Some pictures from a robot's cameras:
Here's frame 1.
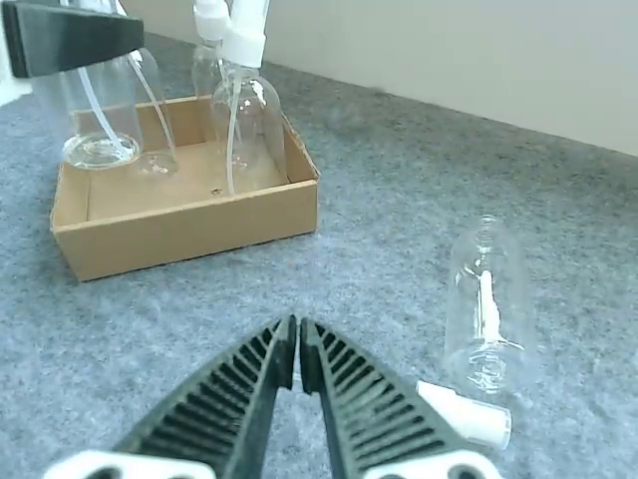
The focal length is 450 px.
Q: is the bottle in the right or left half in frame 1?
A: right
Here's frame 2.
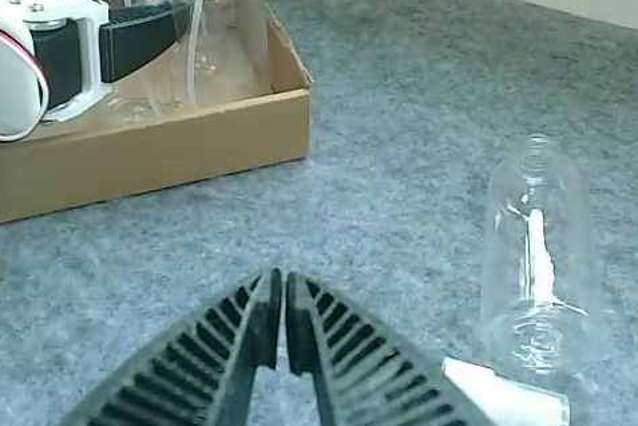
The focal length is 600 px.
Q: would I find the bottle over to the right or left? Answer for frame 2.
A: right
